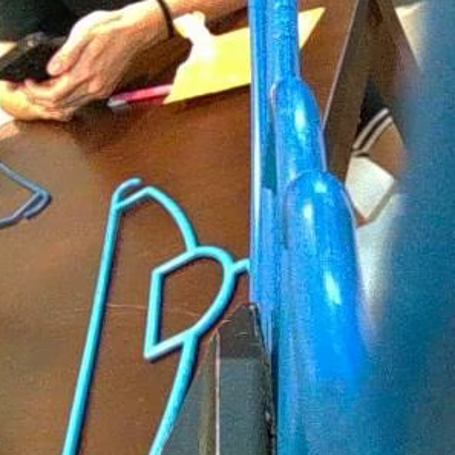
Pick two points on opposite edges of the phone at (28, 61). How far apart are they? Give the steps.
Real size: about 4.6 cm
Opposite edges: (28, 36), (28, 78)
Size in pixels = 78 - 36 = 42 px
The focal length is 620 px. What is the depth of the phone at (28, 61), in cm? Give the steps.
Depth = focal length * real size / size in pixels = 620 * 4.6 / 42 = 67.9 cm
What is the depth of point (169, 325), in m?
0.359
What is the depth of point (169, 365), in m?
0.333
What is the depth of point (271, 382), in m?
0.080
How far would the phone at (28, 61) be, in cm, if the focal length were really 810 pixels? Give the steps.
Depth = focal length * real size / size in pixels = 810 * 4.6 / 42 = 88.7 cm
